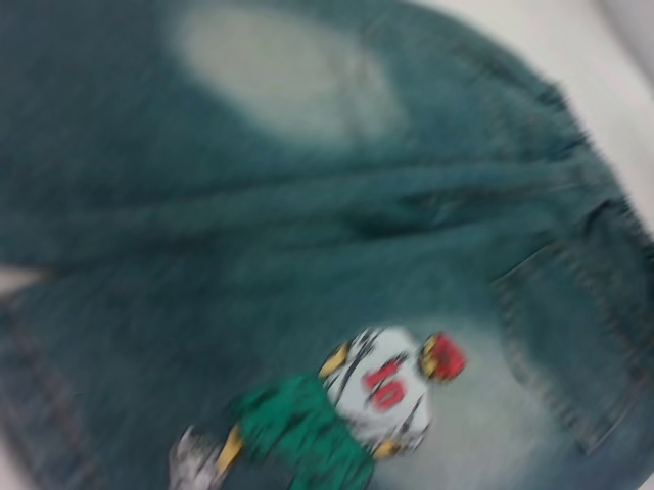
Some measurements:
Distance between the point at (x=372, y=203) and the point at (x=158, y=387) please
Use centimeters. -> ~15.4 centimetres
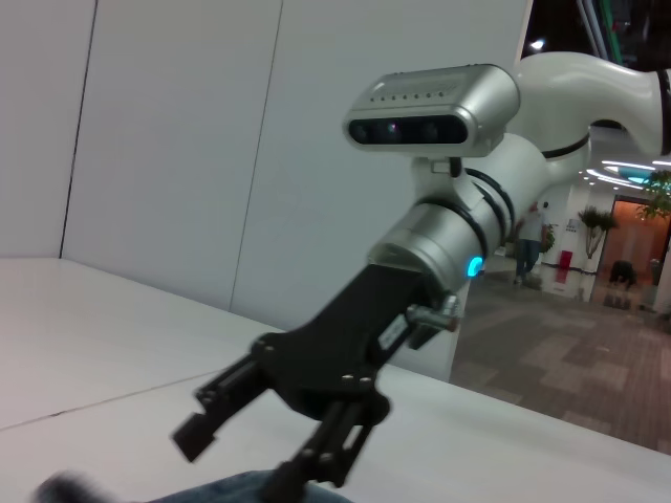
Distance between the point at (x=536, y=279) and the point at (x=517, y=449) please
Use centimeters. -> ~554.9 centimetres
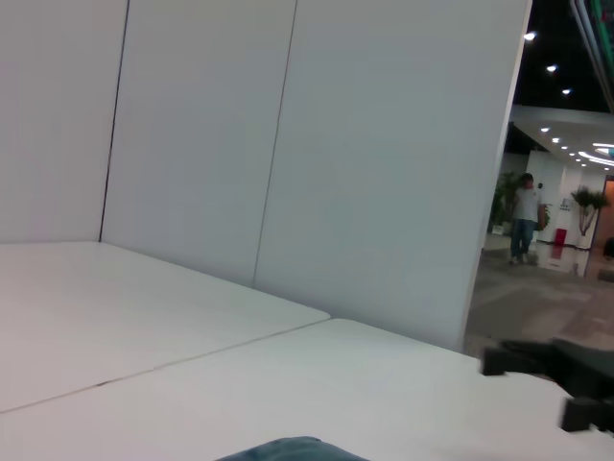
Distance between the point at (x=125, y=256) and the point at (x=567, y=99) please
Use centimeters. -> ~546.2 centimetres
